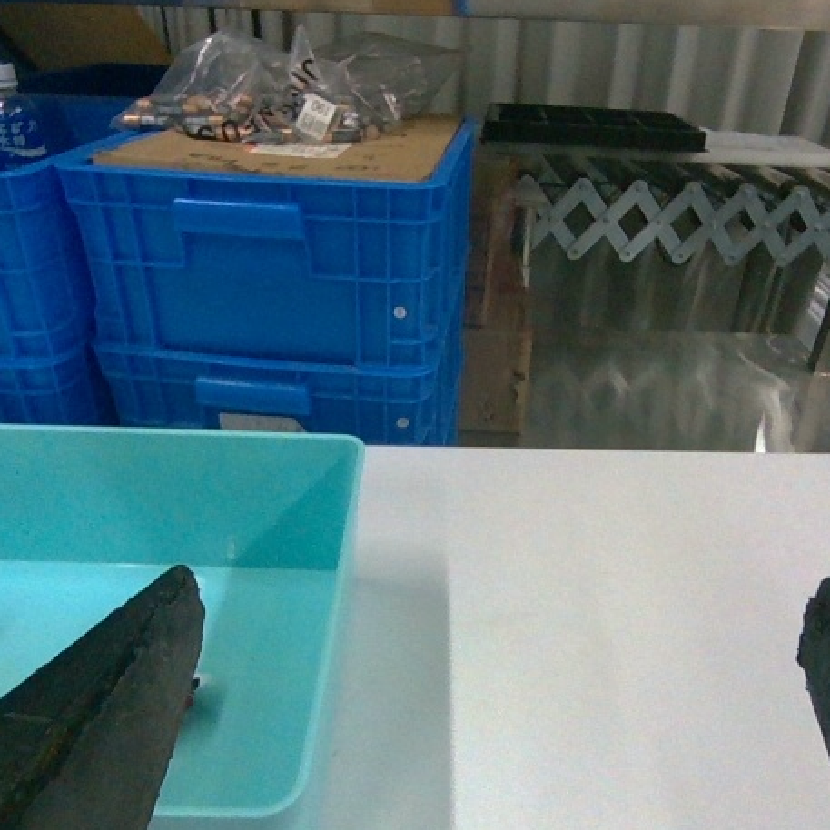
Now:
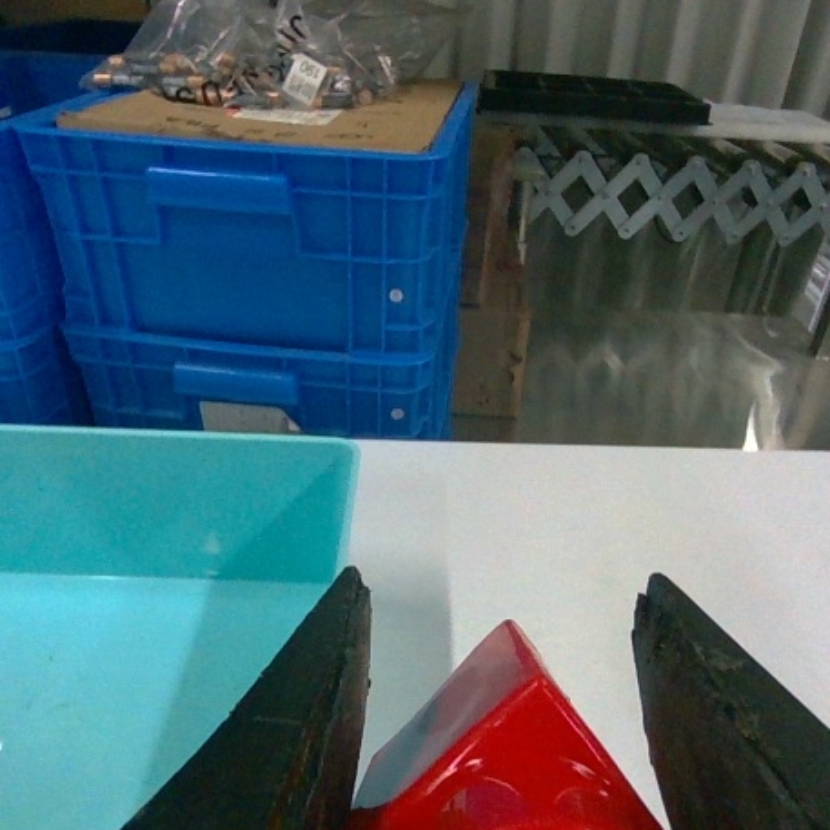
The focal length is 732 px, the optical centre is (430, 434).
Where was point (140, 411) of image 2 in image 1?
[164, 423]
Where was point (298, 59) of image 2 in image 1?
[310, 98]
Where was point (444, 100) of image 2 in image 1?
[445, 134]
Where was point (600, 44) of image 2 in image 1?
[600, 78]
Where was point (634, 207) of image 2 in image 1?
[634, 231]
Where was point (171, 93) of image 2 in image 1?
[194, 131]
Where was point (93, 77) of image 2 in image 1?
[123, 118]
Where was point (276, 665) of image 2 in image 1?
on the gripper
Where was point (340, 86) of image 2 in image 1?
[349, 122]
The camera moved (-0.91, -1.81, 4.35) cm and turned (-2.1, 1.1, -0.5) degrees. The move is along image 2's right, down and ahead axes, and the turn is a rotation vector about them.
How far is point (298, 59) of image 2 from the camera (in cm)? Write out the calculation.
In image 1: (310, 98)
Lens distortion: small
Without the rotation = (310, 98) rotated by (2.1, -1.1, 0.5) degrees = (296, 63)
Shift in y = 63 - 59 = 4 px, too small to triangulate
Depth by eye ≈ 70.3 cm
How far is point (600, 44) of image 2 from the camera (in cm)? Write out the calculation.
In image 1: (600, 78)
Lens distortion: small
Without the rotation = (600, 78) rotated by (2.1, -1.1, 0.5) degrees = (592, 47)
Shift in x = 592 - 600 = -8 px, too small to triangulate
Depth by eye ≈ 187.5 cm
